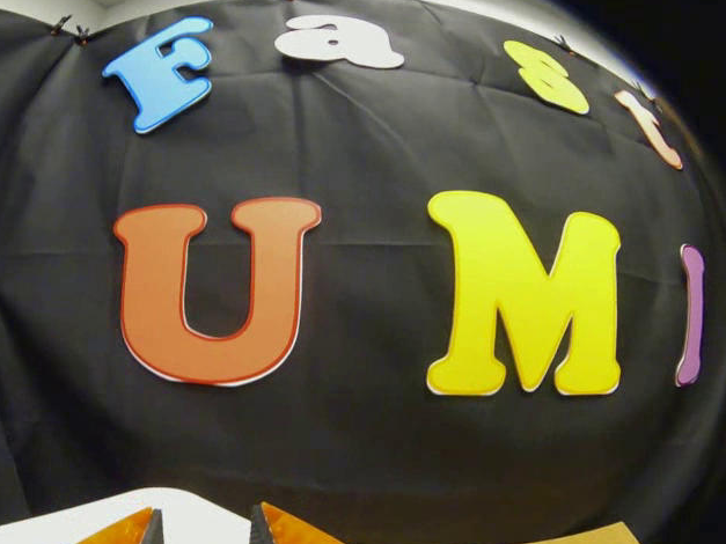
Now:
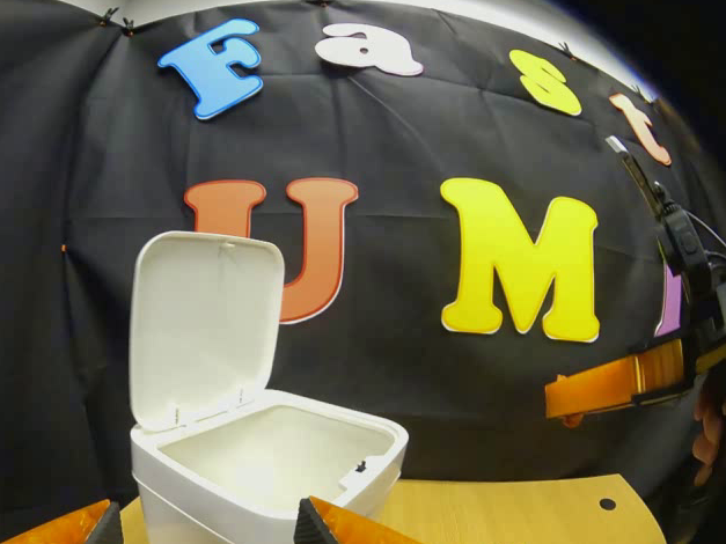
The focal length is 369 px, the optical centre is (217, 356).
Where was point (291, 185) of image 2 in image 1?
[238, 209]
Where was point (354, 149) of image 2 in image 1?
[319, 161]
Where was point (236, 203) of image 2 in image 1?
[172, 233]
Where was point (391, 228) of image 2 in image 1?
[363, 260]
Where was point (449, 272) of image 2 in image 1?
[438, 316]
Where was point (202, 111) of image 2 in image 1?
[141, 124]
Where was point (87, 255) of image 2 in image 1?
[10, 296]
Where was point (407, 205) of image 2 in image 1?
[383, 230]
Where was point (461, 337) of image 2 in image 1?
[451, 401]
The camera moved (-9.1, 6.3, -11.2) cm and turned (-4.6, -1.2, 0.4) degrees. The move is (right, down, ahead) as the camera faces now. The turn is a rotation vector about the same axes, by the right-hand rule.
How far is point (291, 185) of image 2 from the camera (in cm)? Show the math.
Match in image 1: (238, 209)
Lens distortion: too large to triangulate
Depth ≈ 56.3 cm
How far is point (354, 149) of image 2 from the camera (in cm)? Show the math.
Match in image 1: (319, 161)
Lens distortion: too large to triangulate
Depth ≈ 51.8 cm
